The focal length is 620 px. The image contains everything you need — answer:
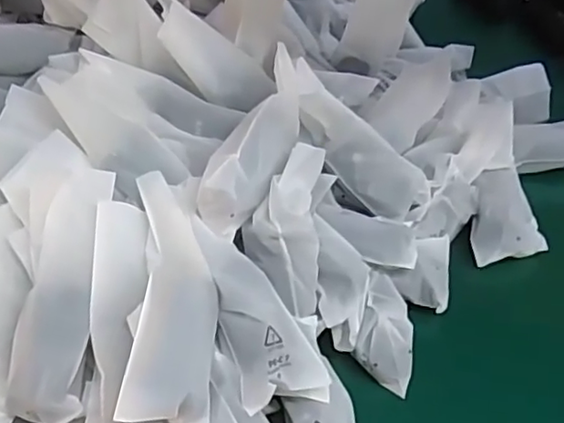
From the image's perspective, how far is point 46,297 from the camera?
0.355 metres

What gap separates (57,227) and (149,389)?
0.113m

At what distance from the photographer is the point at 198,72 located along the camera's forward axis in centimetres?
43.8

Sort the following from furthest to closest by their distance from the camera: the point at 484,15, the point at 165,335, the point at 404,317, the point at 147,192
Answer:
the point at 484,15, the point at 404,317, the point at 147,192, the point at 165,335

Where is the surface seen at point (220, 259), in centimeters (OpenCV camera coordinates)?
(-3.7, 2.9, 37.5)

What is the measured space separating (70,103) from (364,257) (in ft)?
0.741

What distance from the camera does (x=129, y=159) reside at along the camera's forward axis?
40.7cm

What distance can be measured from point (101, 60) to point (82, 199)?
12.3cm

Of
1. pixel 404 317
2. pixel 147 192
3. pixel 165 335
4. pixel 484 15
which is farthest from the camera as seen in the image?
pixel 484 15

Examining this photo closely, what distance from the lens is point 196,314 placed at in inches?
13.71

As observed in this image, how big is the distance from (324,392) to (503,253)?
7.37 inches

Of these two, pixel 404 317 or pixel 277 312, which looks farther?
pixel 404 317

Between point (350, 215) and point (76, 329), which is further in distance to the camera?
point (350, 215)

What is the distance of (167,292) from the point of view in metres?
0.348

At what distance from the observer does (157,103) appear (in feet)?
1.433

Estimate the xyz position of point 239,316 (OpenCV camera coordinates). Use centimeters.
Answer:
(-2.5, 6.1, 36.1)

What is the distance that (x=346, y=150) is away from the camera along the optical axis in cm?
45.0

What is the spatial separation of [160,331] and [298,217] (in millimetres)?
111

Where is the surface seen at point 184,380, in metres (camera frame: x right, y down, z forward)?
(-0.052, 0.091, 0.332)

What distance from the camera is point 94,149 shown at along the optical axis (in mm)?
407

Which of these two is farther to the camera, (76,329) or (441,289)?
(441,289)

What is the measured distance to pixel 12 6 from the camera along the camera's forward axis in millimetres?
529

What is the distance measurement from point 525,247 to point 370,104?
16.4cm
